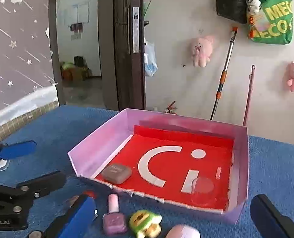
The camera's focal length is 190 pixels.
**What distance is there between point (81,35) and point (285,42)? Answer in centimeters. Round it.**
433 cm.

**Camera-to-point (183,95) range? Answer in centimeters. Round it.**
156 cm.

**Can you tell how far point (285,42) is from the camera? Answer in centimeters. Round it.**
94 cm.

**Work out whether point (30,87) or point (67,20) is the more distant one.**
Point (67,20).

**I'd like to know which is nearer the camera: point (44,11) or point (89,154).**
Point (89,154).

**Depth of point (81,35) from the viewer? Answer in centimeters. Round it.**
412 cm.

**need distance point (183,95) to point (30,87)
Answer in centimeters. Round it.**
116 cm.

